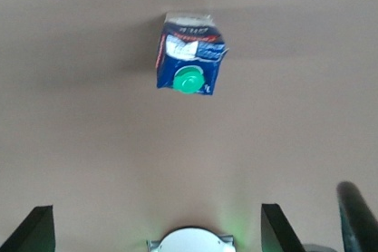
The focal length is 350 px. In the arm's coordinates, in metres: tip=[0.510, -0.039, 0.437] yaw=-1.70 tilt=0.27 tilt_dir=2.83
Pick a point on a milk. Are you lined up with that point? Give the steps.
Milk: pixel (192, 58)
Spot straight below the gripper: (178, 59)
Offset right in the image ≈ 0.014 m
Offset up in the image ≈ 0.001 m
Image right, in the arm's axes = (cos(yaw), sin(yaw)) = (cos(-1.70), sin(-1.70)) = (-0.129, -0.992)
Image up, in the arm's axes = (-sin(yaw), cos(yaw)) = (0.992, -0.129)
Move = offset right * image right + offset up * image up = 0.014 * (-0.129, -0.992) + 0.001 * (0.992, -0.129) = (-0.001, -0.014) m
Target = tip + move = (0.510, -0.039) + (-0.001, -0.014) = (0.509, -0.053) m
Length of the move = sqrt((-0.001)^2 + (-0.014)^2) = 0.014 m
Lined up (within 0.02 m)? 0.014 < 0.02, so yes
